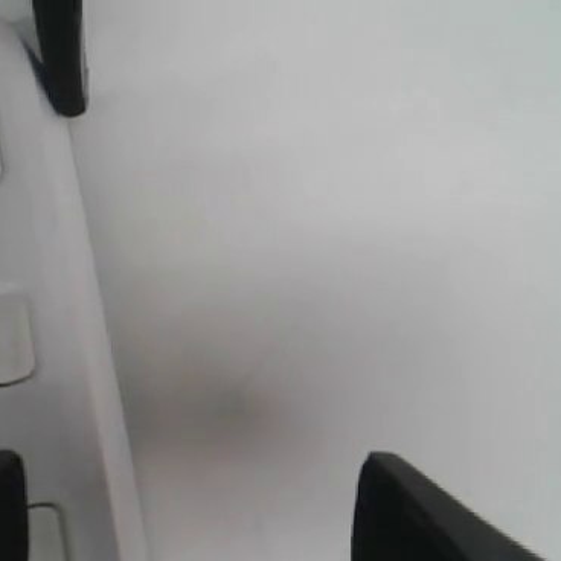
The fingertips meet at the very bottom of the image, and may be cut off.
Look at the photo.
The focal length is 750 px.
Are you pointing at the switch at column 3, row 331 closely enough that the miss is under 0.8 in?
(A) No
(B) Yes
(A)
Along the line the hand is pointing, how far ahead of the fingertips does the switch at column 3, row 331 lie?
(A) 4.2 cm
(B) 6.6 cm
(A)
